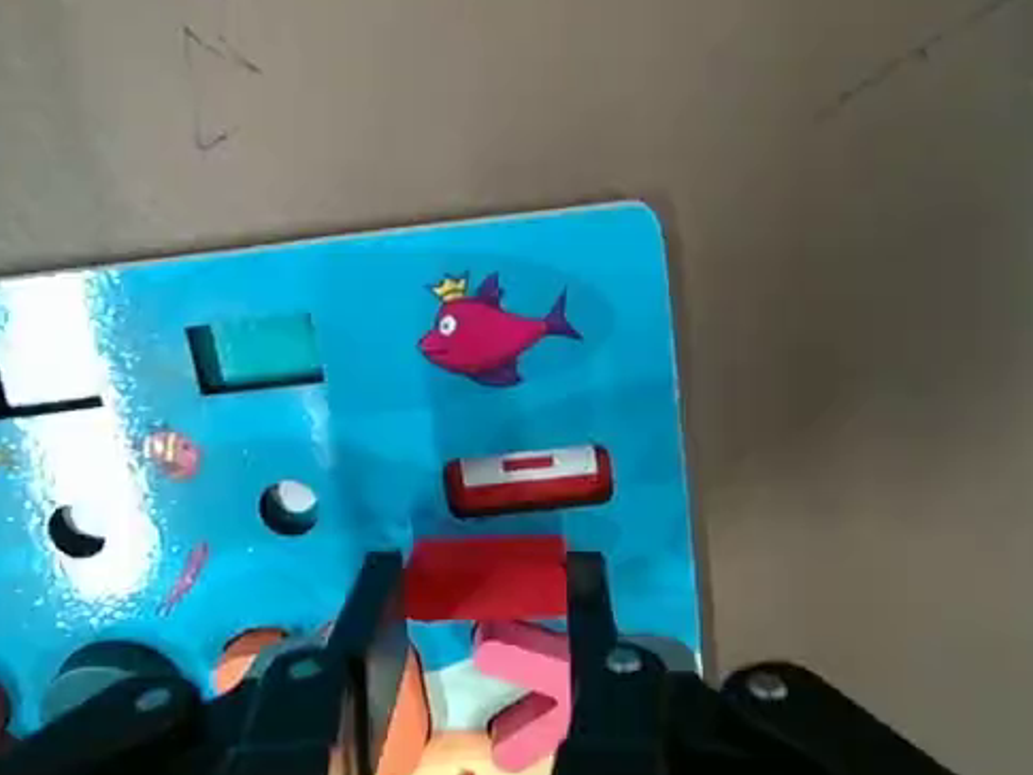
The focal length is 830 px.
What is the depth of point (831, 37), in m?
0.150
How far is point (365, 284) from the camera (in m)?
0.157
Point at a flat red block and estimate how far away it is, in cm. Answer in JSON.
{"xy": [484, 578], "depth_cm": 15.5}
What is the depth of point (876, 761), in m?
0.087
